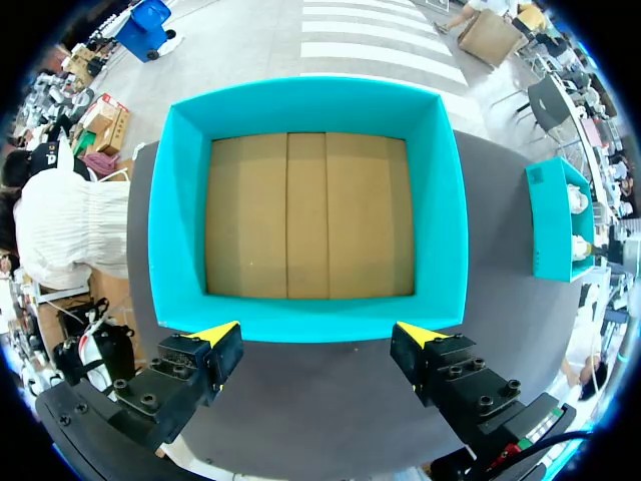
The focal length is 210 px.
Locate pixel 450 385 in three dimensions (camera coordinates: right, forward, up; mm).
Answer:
(43, 48, -46)

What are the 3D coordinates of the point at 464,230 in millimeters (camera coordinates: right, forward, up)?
(166, 201, 17)

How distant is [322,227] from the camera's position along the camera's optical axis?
333 mm

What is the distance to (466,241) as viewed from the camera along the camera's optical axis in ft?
0.660

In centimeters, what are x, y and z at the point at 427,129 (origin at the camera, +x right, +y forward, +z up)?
(15.9, 24.7, 16.9)

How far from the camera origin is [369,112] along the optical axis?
264 millimetres

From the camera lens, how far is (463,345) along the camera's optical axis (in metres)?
0.064

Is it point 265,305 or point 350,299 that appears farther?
point 350,299

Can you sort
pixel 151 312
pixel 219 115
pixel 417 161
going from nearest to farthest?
pixel 219 115
pixel 417 161
pixel 151 312

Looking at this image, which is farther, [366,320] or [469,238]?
[469,238]

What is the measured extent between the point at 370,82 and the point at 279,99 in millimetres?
122

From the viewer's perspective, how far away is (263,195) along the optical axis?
33.1 cm

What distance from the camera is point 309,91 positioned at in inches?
8.72

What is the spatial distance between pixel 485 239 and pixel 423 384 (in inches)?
16.27

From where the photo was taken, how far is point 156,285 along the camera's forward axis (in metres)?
0.200

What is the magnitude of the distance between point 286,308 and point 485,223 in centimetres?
41.7

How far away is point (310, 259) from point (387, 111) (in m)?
0.257

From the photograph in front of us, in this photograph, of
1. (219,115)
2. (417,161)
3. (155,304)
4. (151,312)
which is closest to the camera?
(155,304)

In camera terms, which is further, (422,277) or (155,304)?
(422,277)

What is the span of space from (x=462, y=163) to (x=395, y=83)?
0.248m

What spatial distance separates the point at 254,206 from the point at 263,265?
0.313 ft

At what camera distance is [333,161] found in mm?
331

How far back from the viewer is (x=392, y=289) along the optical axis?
0.334 meters
